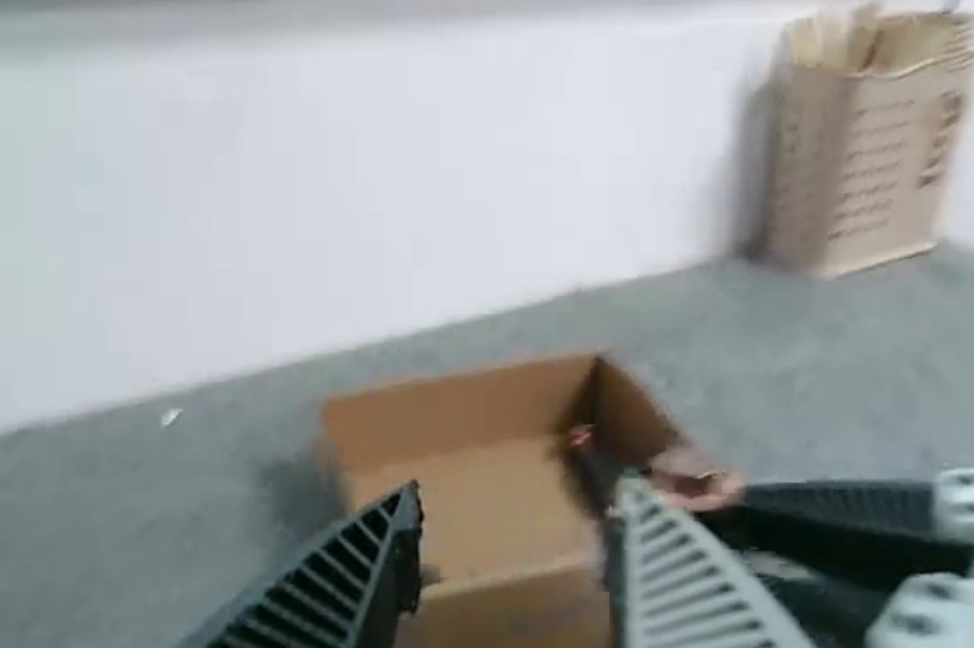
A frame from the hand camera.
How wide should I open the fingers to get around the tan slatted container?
147 millimeters
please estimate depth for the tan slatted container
570 millimeters
